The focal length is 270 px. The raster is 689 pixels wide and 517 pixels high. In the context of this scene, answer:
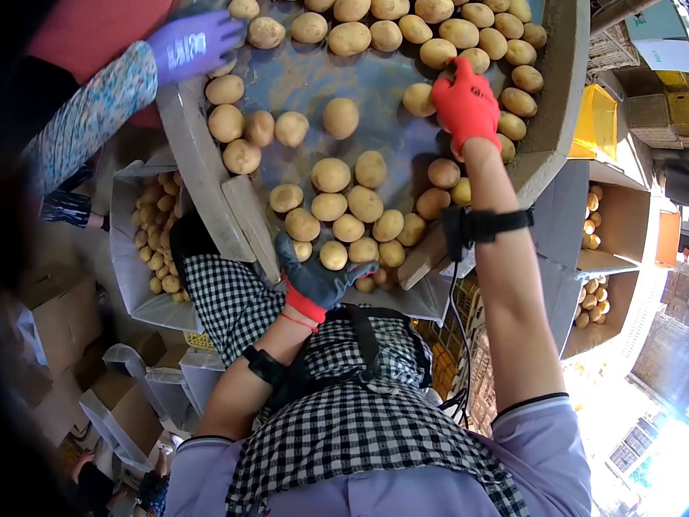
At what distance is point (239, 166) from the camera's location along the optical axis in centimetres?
34.4

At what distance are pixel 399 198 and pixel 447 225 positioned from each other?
14.3 cm

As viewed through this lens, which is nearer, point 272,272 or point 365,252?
point 272,272

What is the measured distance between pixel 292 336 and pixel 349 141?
0.30 meters

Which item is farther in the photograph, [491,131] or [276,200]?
[276,200]

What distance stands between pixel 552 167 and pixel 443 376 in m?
0.92

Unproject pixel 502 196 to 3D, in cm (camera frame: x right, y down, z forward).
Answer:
(16.8, -6.7, 24.1)

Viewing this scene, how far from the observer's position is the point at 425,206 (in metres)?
0.40

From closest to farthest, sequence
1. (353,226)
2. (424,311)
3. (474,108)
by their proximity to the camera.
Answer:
(474,108)
(353,226)
(424,311)

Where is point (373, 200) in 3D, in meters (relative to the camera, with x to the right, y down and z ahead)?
(0.043, -0.088, 0.388)

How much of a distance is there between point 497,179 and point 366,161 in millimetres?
193

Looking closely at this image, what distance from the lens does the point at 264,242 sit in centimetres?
37.8

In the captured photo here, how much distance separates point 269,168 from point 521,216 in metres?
0.36

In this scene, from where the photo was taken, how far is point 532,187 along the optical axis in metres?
0.30

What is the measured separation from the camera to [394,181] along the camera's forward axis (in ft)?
1.37

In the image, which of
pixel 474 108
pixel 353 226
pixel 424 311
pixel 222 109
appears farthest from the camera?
pixel 424 311

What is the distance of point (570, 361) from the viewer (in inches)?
18.09

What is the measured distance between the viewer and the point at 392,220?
400mm

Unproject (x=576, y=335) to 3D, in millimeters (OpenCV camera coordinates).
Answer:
(680, 243, 534)

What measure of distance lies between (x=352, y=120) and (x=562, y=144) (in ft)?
1.05

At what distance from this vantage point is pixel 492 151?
0.788 feet

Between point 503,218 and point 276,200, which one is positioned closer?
point 503,218

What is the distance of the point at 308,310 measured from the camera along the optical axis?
385 mm
